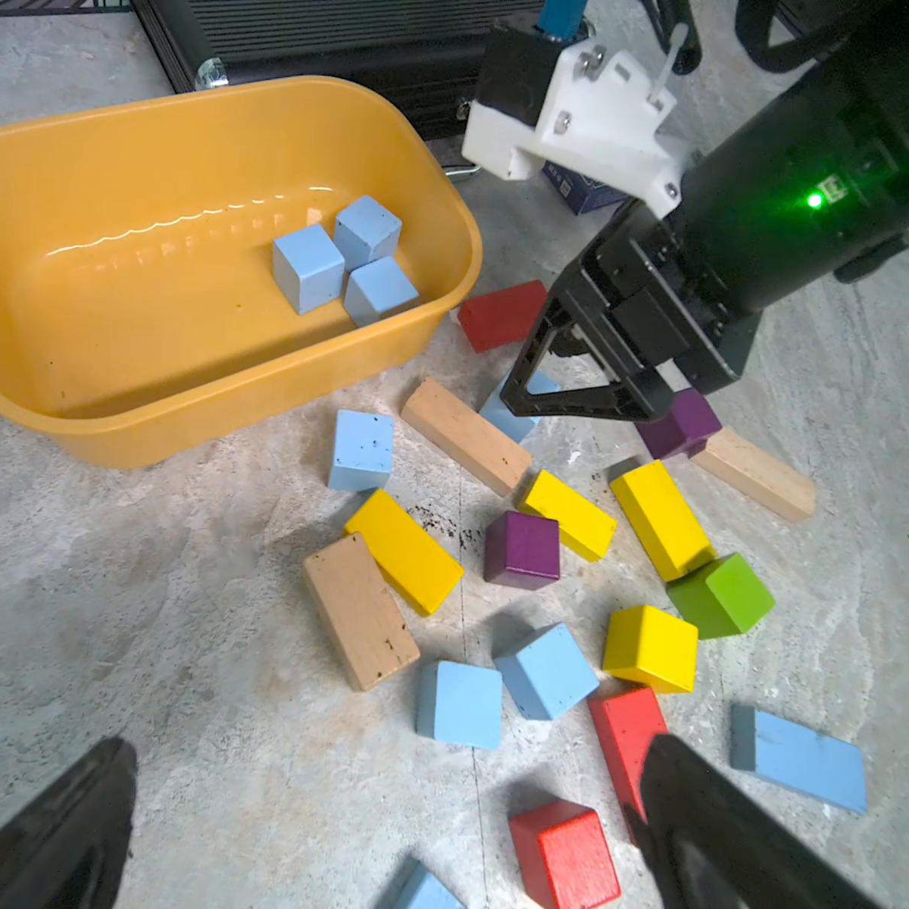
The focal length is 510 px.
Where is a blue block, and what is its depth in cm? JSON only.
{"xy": [778, 749], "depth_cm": 25.2}
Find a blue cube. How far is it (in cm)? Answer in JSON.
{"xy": [308, 263], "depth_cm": 28.5}
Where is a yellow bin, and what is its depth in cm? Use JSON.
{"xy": [101, 225], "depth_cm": 29.2}
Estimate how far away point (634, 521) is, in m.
0.30
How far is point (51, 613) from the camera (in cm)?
22.8
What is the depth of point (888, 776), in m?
0.27
